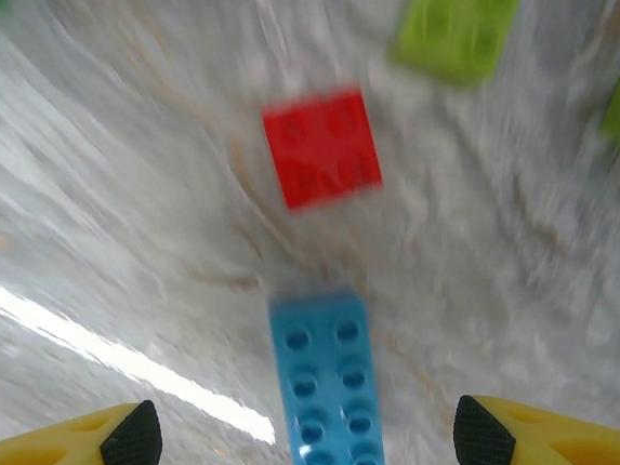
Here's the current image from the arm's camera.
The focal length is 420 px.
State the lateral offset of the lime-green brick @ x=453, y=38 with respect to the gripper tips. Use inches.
Right: 1.8 in.
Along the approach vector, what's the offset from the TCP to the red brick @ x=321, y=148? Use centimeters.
6.2 cm.
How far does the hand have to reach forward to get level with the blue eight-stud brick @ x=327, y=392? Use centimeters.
4.0 cm.
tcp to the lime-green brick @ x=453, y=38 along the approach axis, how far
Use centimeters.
7.4 cm.
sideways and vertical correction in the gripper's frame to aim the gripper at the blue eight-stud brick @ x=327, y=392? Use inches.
Right: 0.3 in, then down: 1.1 in.
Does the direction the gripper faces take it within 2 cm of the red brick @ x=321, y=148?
No.
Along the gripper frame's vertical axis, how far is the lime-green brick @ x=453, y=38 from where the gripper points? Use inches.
Up: 3.1 in.
